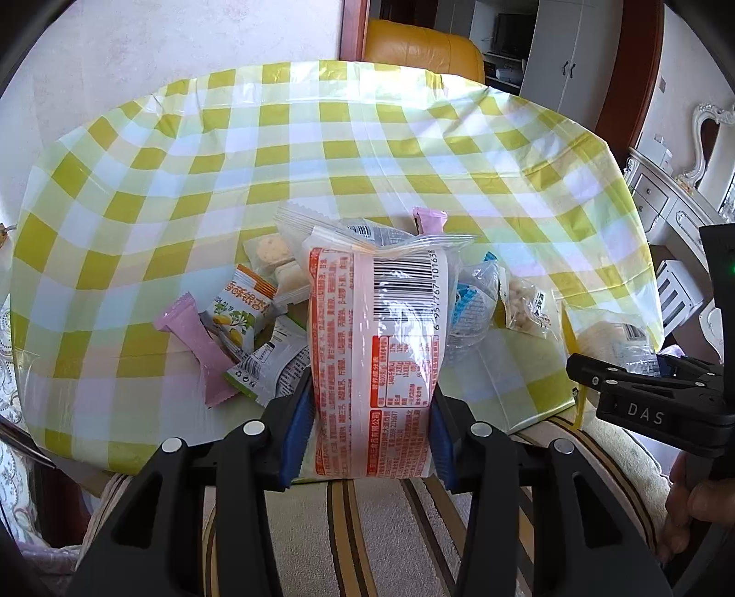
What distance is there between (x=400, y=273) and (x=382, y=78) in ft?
1.88

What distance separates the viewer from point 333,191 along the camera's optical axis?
348 mm

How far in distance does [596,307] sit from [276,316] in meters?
0.35

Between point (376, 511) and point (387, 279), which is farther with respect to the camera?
point (376, 511)

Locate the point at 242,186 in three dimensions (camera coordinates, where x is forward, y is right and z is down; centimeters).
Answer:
(34.8, -17.9, -17.0)

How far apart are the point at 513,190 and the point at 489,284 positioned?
0.994ft

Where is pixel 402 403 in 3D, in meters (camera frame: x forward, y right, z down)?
(0.099, 0.012, 0.036)

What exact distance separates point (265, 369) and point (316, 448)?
7.8 cm

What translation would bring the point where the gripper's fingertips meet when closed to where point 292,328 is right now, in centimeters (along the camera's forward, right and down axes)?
(6.7, -5.4, -1.8)

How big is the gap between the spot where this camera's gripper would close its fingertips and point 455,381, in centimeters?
9.7

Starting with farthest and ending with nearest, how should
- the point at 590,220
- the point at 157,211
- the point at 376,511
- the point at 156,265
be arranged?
the point at 590,220, the point at 157,211, the point at 156,265, the point at 376,511

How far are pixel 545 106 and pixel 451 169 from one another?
6.529ft

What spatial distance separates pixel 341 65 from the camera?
41.6cm

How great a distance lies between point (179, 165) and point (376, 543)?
0.53 m

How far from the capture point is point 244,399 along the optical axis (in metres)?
0.17

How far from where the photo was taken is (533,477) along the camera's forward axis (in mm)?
60

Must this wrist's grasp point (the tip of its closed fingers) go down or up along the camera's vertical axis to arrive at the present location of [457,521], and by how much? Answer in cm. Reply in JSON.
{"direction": "down", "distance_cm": 7.6}

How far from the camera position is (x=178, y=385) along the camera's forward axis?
17.3cm

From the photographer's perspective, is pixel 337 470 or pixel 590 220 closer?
pixel 337 470

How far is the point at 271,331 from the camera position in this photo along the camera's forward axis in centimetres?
19.7

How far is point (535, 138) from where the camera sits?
408 millimetres

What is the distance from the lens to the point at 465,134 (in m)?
0.46

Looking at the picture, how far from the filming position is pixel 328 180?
367 mm

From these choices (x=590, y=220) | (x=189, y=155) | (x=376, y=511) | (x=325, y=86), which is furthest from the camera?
(x=325, y=86)

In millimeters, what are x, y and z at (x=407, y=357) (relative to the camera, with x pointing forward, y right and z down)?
(97, 14, 18)

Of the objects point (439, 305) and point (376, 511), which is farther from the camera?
point (376, 511)

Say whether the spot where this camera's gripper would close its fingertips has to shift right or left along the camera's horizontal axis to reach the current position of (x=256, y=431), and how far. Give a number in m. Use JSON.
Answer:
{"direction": "left", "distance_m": 0.032}
